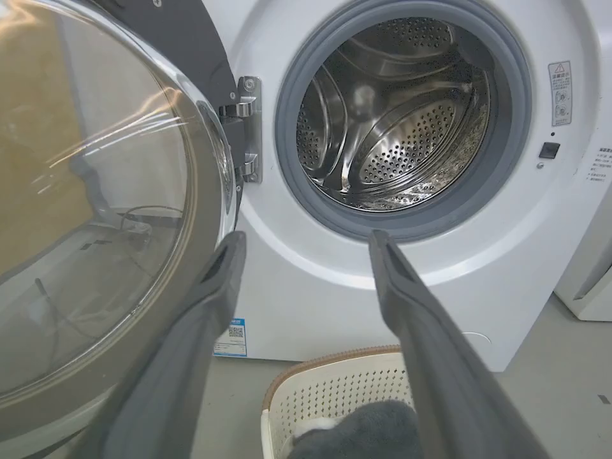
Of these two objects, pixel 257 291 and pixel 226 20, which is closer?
pixel 226 20

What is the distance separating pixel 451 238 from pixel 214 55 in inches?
16.26

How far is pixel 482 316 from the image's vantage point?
53.7cm

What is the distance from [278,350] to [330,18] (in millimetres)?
553

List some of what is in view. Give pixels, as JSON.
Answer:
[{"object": "washing machine door", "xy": [55, 190]}]

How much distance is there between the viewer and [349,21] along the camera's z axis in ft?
1.135

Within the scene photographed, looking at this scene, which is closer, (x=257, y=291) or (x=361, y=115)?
(x=257, y=291)

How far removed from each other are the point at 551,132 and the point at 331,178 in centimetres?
49.9

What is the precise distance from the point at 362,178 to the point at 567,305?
660 mm

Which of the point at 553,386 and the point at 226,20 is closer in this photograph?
the point at 226,20

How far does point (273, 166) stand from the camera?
44.0 cm

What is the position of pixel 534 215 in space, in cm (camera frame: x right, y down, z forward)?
(34.0, -2.1, 44.6)

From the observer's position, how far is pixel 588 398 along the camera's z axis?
59.6 cm

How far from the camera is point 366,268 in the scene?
0.517 meters

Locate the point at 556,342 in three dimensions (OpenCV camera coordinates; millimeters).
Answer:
(606, 276, 722)

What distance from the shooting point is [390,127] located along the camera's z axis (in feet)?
2.336

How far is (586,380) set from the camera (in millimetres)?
633

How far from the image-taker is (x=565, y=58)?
1.136 feet
